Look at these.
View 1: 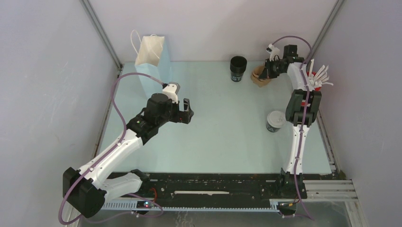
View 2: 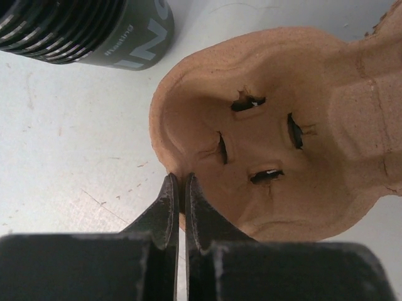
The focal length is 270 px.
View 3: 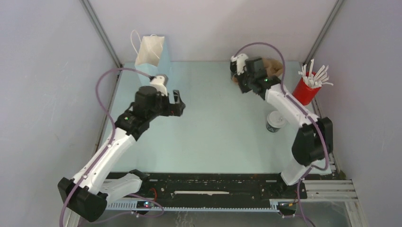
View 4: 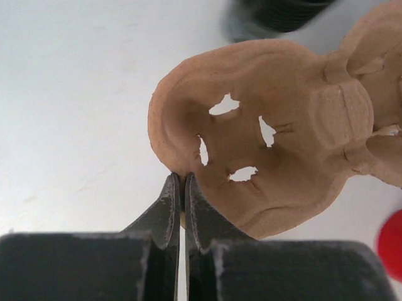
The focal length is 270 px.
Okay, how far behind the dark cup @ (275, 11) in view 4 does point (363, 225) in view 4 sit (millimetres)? 147 mm.
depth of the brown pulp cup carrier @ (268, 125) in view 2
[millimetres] 165 mm.
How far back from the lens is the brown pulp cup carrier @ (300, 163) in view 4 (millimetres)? 166 mm.
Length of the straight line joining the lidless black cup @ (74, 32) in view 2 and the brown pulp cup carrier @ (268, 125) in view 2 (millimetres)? 116 mm.
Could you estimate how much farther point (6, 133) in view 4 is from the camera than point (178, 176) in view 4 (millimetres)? 151 mm.
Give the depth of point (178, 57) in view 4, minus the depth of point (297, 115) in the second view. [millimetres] 175 mm.
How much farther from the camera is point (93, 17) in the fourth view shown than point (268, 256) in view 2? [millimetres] 275 mm.
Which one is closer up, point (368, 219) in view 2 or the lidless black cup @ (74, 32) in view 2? The lidless black cup @ (74, 32) in view 2.
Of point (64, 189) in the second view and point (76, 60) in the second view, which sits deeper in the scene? Point (64, 189) in the second view.
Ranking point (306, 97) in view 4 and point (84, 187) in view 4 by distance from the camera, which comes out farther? Point (84, 187) in view 4.
